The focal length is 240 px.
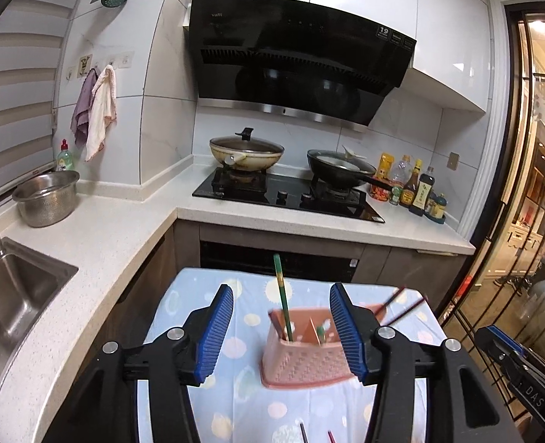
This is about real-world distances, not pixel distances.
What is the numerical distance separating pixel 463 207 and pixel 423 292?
1.618 feet

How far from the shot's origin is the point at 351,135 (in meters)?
1.181

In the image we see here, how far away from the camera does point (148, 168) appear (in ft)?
2.406

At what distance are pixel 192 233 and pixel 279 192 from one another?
0.355m

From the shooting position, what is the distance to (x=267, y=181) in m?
1.091

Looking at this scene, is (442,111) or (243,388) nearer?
(243,388)

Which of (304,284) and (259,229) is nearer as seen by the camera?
(304,284)

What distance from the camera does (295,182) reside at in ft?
3.793

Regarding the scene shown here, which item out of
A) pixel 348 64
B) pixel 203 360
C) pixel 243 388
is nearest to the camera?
pixel 203 360

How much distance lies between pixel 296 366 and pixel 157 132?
0.835 m

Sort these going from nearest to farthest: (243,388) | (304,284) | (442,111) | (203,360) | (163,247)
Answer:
(203,360) → (243,388) → (304,284) → (163,247) → (442,111)

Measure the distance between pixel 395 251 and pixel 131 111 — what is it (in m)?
1.061

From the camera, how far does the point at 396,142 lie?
118.9cm

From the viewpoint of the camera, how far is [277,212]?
0.798 m

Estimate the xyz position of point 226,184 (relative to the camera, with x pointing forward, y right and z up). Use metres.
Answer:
(0.930, -0.187, 0.148)

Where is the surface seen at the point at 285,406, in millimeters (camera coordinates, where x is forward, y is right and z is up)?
(283, 18, -288)

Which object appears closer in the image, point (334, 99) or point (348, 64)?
point (348, 64)

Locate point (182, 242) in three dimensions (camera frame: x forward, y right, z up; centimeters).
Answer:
(79.1, -31.9, -7.5)

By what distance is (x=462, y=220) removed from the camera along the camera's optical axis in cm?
91.0

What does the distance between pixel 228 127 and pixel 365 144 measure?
29.80 inches

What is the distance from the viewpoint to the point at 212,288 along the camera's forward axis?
0.501 m

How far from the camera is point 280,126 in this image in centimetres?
116.4

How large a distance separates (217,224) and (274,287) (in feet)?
1.068
